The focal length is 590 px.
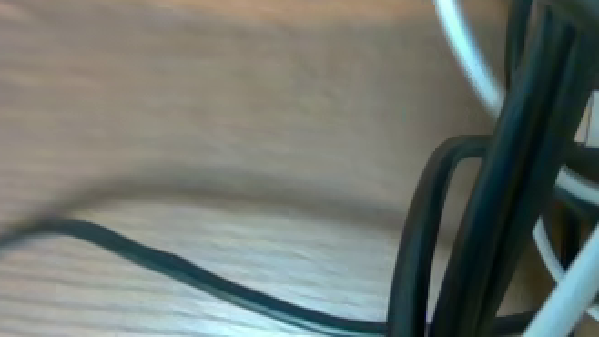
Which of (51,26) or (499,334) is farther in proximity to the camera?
(51,26)

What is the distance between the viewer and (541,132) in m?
0.073

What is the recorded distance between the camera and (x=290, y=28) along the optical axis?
171mm

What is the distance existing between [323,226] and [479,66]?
61mm

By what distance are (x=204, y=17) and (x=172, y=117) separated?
0.098 feet

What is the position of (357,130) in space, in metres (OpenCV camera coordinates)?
(0.017, -0.010, 0.164)

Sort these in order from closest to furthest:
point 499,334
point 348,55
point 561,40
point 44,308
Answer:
point 561,40, point 499,334, point 348,55, point 44,308

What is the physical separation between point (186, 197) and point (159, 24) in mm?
50

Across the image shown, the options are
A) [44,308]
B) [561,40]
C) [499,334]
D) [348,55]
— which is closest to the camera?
[561,40]

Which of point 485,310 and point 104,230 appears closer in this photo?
point 485,310

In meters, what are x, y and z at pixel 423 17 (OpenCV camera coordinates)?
(0.034, -0.041, 0.161)

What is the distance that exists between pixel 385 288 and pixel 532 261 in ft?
0.133

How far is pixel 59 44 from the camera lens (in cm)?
19.0

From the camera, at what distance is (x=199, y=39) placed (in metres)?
0.178

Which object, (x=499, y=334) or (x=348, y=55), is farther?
(x=348, y=55)

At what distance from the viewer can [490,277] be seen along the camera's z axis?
0.076m

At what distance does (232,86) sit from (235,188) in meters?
0.029

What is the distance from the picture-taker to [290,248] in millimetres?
168

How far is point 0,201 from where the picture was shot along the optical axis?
193 mm

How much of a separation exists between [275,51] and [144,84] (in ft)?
0.131

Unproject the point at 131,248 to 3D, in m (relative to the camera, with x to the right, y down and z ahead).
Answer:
(-0.048, 0.024, 0.181)

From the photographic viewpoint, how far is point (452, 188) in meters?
0.150

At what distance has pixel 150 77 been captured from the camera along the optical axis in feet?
0.595
